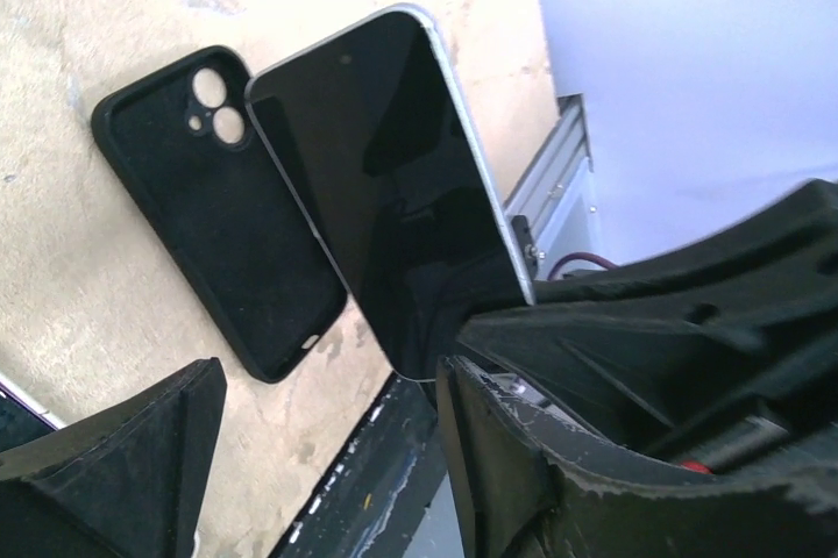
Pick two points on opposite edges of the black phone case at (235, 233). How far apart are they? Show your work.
Actual size: about 15.2 cm
Endpoints: (155, 72), (299, 360)
Size in the image = sqrt((299 - 155)^2 + (360 - 72)^2) = 322 px
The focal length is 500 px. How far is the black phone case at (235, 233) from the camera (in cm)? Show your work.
Depth = focal length * actual size / size in the image = 500 * 15.2 / 322 = 23.6 cm
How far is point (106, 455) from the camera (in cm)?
7.9
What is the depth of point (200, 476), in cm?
12.5
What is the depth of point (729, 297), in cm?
14.7
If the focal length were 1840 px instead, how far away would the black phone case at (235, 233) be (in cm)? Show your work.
Depth = focal length * actual size / size in the image = 1840 * 15.2 / 322 = 86.9 cm
